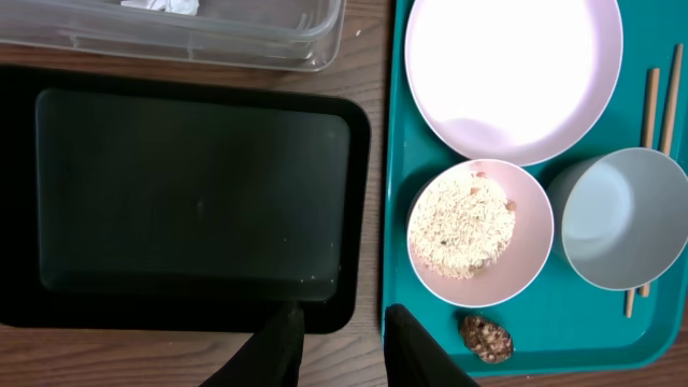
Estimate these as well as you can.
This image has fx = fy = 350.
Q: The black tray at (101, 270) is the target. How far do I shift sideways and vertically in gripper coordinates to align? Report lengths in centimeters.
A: left: 20.5 cm, then down: 11.3 cm
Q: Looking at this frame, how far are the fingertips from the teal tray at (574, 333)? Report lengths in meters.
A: approximately 0.362 m
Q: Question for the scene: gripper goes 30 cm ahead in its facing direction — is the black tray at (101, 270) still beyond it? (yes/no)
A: no
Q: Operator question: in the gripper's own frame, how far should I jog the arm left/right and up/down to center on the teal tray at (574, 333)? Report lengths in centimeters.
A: right: 23.3 cm, then down: 20.8 cm
